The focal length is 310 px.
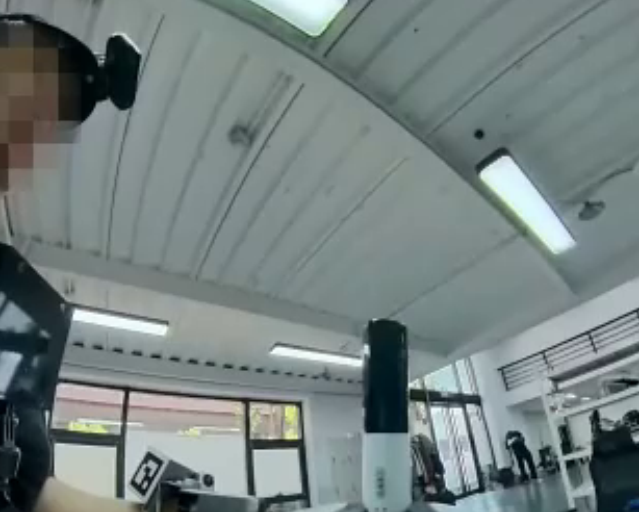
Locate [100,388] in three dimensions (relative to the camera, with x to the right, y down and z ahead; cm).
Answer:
(-289.1, 149.0, 355.8)

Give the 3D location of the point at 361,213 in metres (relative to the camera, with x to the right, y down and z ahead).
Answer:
(0.281, -0.300, 2.227)

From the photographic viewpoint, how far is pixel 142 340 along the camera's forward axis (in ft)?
11.255

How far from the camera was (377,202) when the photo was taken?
2156 mm

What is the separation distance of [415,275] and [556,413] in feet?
6.356

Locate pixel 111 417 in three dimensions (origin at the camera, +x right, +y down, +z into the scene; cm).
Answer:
(-272.2, 181.5, 339.5)

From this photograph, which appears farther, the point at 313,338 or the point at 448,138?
the point at 313,338

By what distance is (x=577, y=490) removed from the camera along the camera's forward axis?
1.654 metres

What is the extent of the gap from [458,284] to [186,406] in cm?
381.4

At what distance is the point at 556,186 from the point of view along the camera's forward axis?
77.17 inches

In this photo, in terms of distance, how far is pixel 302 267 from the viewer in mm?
2652

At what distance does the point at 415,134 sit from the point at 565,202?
4.890ft

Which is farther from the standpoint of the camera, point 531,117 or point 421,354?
point 421,354

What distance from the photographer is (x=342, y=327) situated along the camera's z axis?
3.238 meters

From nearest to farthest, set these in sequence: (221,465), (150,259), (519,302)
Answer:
(150,259)
(519,302)
(221,465)

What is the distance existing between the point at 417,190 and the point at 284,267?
121.2 cm

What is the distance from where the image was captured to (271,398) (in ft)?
14.847

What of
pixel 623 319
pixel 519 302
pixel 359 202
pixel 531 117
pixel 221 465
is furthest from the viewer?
pixel 623 319

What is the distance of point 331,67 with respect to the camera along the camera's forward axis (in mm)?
1408

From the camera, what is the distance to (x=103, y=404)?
3446mm

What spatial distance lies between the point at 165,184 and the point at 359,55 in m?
1.293

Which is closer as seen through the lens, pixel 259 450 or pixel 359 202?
pixel 359 202

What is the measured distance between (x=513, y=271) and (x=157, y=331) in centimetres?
332.8
